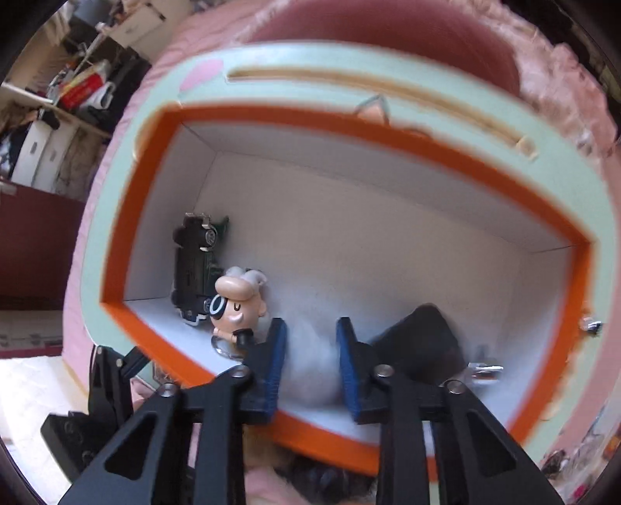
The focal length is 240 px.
[request] How far away from the viewer does pixel (382, 115) sit (cm)? Leave out the unit.
[reply] 13.6
[request] How much farther off is pixel (245, 289) than pixel (351, 380) (cm)? Leave out the unit.
[reply] 4.5
[request] Length of the straight line joining pixel (227, 227) and the dark toy car @ (193, 267) (cm)? Leave out the unit.
[reply] 3.6
[request] What is the depth value of pixel (366, 274) (cm)? Leave out the unit.
[reply] 13.3
